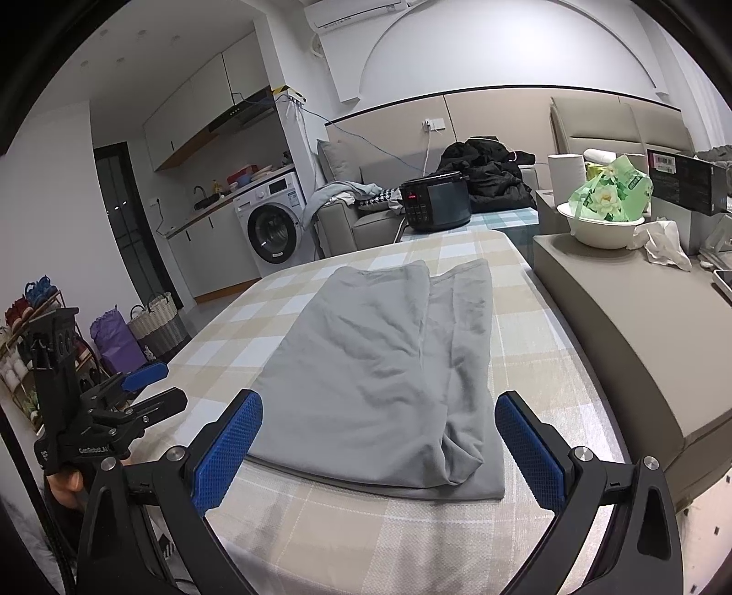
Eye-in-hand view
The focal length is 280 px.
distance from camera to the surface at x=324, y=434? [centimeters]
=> Approximately 25.0 centimeters
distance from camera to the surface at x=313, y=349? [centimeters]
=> Approximately 36.7 centimeters
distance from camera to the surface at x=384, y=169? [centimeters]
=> Approximately 231.9 centimeters
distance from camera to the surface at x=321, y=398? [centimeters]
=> Approximately 29.2 centimeters
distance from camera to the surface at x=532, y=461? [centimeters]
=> Approximately 7.3 centimeters
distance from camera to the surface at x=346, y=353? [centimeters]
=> Approximately 34.5 centimeters
